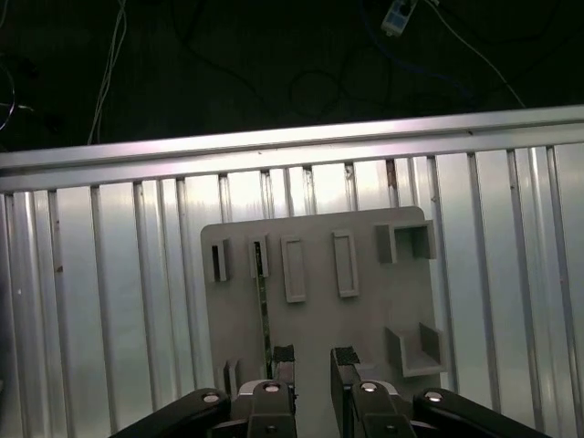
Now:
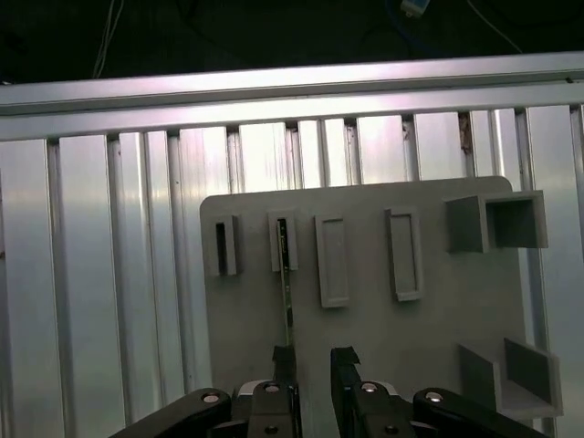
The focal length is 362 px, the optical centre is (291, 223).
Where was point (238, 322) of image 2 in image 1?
[229, 313]
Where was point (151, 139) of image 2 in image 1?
[165, 183]
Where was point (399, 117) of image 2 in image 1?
[342, 164]
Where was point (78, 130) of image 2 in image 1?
[112, 178]
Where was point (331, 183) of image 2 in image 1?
[294, 212]
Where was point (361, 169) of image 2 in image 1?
[316, 201]
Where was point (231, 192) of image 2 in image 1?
[222, 220]
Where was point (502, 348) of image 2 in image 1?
[418, 329]
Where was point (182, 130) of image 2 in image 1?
[186, 178]
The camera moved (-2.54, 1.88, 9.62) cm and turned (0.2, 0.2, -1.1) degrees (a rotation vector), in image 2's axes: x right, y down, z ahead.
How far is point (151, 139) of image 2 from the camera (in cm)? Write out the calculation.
Same point in image 1: (165, 183)
Lens distortion: small
Without the rotation = (165, 183) rotated by (-0.2, -0.2, 1.1) degrees = (164, 182)
Disparity in y = 182 − 139 = 43 px
Pixels from centre = 182 − 223 = -41 px
Depth = (focal length × move down − pixels from centre × move ahead) / disparity = (362 × 1.88 − (-41) × 9.62) / 43 = (680.56 − (-394.42)) / 43 = 1074.98 / 43 = 25.0 cm
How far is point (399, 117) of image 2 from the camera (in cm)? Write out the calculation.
Same point in image 1: (342, 164)
Lens distortion: small
Without the rotation = (342, 164) rotated by (-0.2, -0.2, 1.1) degrees = (342, 166)
Disparity in x = 342 − 399 = -57 px
Pixels from centre = 342 − 291 = 51 px
Depth = (focal length × move right − pixels from centre × move ahead) / disparity = (362 × (-2.54) − 51 × 9.62) / (-57) = (-919.48 − 490.62) / (-57) = -1410.1 / (-57) = 24.7 cm
